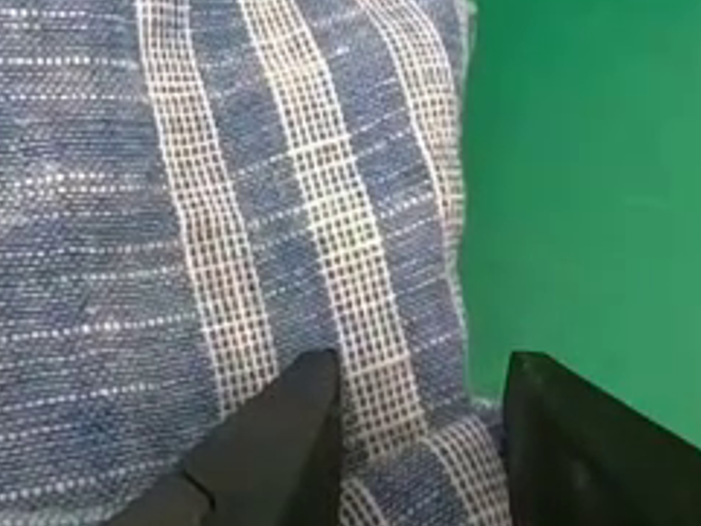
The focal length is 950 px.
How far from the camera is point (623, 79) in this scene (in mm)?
205

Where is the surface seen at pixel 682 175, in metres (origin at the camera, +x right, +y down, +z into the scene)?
(0.068, -0.018, 0.197)

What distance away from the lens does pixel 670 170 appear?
0.20 metres

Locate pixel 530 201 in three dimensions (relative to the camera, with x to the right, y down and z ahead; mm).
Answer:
(36, -12, 189)

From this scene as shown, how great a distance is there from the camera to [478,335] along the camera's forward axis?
6.92 inches

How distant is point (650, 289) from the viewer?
0.18 metres

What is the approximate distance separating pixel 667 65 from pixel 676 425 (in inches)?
3.20

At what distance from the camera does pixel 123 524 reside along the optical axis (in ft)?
0.21

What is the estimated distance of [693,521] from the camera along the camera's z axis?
0.221 feet

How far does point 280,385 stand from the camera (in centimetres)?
9.4

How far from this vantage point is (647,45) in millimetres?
210

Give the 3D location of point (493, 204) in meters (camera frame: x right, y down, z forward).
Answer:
(0.028, -0.012, 0.188)

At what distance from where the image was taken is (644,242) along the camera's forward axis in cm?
18.9
